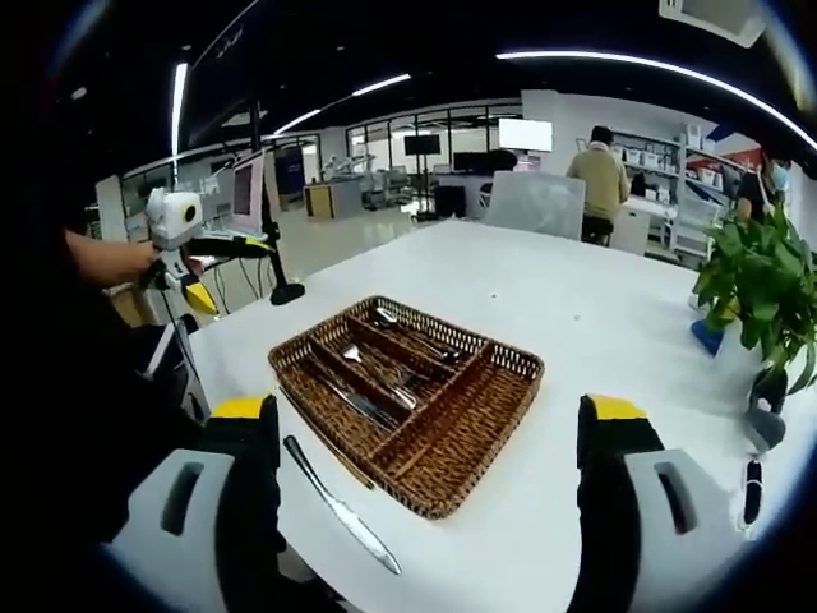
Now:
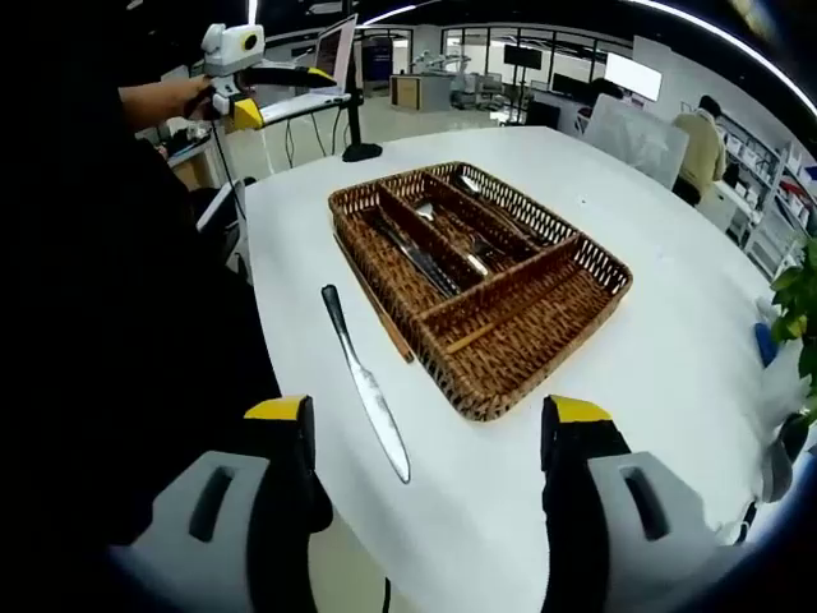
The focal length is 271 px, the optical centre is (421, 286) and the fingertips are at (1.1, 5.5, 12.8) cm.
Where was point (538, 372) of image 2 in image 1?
[475, 469]
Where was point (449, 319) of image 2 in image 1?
[394, 449]
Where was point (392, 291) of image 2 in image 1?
[341, 440]
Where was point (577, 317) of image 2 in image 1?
[502, 414]
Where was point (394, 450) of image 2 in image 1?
[381, 553]
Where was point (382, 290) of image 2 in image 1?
[333, 438]
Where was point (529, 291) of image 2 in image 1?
[455, 406]
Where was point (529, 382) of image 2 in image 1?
[468, 480]
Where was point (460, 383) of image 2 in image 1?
[411, 499]
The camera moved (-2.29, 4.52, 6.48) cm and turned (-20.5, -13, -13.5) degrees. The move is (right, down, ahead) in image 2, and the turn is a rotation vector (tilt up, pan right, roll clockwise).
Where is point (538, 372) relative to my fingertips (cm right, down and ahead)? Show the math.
In image 1: (475, 469)
Lens distortion: too large to triangulate
Estimated depth: about 17.5 cm
Right of the camera: about 8.4 cm
Down from the camera: about 6.2 cm
Offset = (right, down, depth) - fingertips = (8.4, 6.2, 17.5) - (1.1, 5.5, 12.8) = (7.3, 0.7, 4.7) cm
Would the fingertips close on that exact spot? no
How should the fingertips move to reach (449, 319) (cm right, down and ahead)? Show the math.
In image 1: (394, 449)
Lens distortion: too large to triangulate
Estimated depth: about 24.5 cm
Right of the camera = (x - centre x) * depth / focal length = (449 - 421) * 24.5 / 271 = 2.5 cm
Down from the camera = (y - centre y) * depth / focal length = (319 - 286) * 24.5 / 271 = 3.0 cm
Offset = (right, down, depth) - fingertips = (2.5, 3.0, 24.5) - (1.1, 5.5, 12.8) = (1.4, -2.5, 11.7) cm
Would the fingertips close on that exact spot? no
